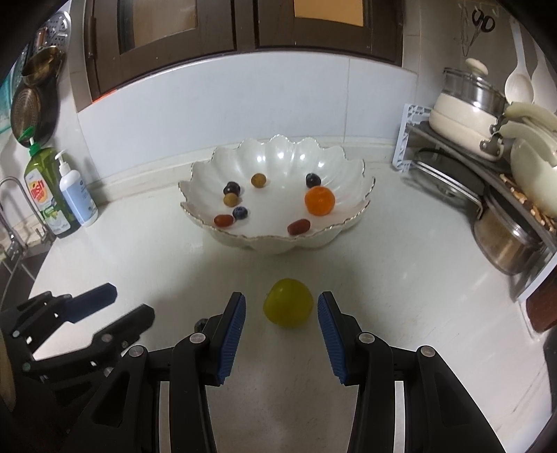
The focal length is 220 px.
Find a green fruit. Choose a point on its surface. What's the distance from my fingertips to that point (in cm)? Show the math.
Where the fingertips would meet: pixel (283, 299), depth ≈ 12.9 cm
Green fruit: pixel (288, 301), depth ≈ 18.8 cm
Forward = object depth − fingertip depth = 18.8 − 12.9 = 5.9 cm
Right of the fingertips ≈ 0.5 cm
Down from the fingertips ≈ 1.9 cm
Straight-line distance = √(forward² + right² + down²) = √(5.9² + 0.5² + 1.9²) = 6.2 cm
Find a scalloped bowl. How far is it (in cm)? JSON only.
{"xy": [279, 240], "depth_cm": 20.6}
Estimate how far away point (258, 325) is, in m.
0.21
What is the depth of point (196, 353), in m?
0.07
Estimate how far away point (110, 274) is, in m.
0.26
